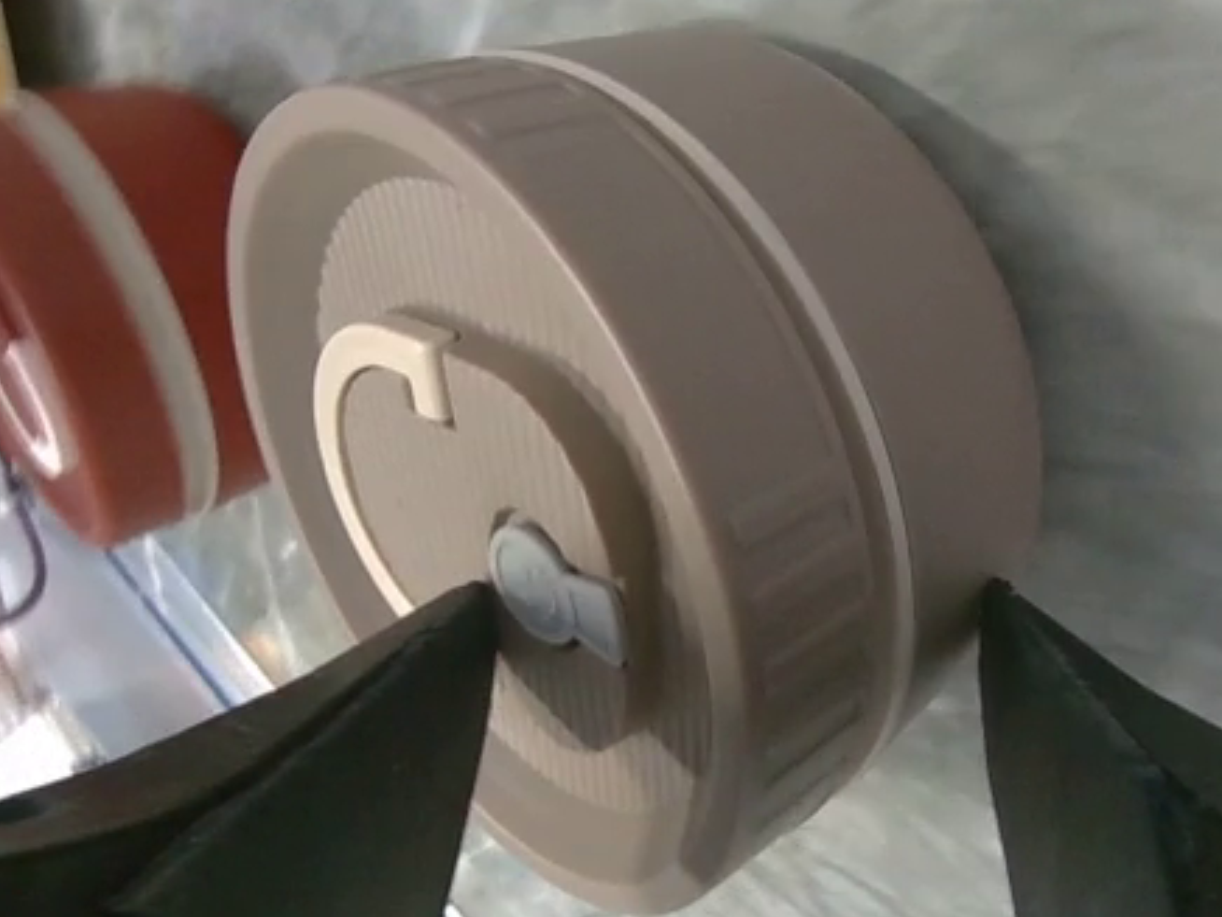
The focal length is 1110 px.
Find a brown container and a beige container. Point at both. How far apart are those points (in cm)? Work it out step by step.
Brown container: pixel (63, 211), depth: about 24.8 cm
Beige container: pixel (623, 329), depth: about 10.7 cm
Gap in the image plane: about 15.4 cm
Depth gap = 24.8 - 10.7 = 14.1 cm
Straight-line distance = sqrt(gap in the image plane^2 + depth gap^2) = sqrt(15.4^2 + 14.1^2) = 20.9 cm
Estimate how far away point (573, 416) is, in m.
0.115
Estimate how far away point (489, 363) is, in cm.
12.1
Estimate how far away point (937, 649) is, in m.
0.136
